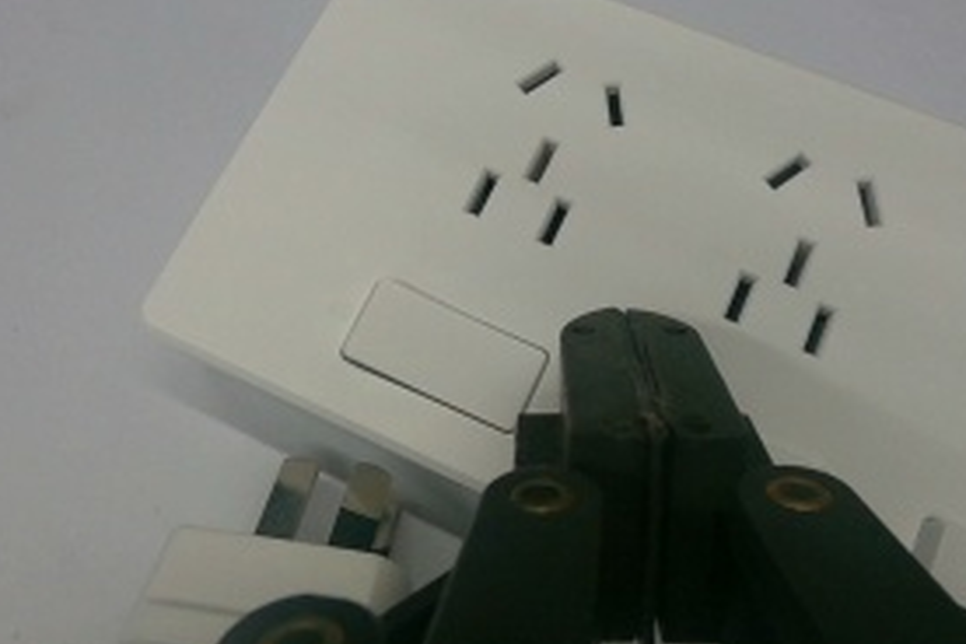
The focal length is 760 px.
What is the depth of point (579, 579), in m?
0.06
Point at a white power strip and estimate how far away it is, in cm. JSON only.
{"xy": [792, 190], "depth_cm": 12.2}
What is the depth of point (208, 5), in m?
0.17
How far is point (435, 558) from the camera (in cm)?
13.2
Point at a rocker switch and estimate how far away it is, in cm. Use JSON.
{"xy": [442, 351], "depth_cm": 11.6}
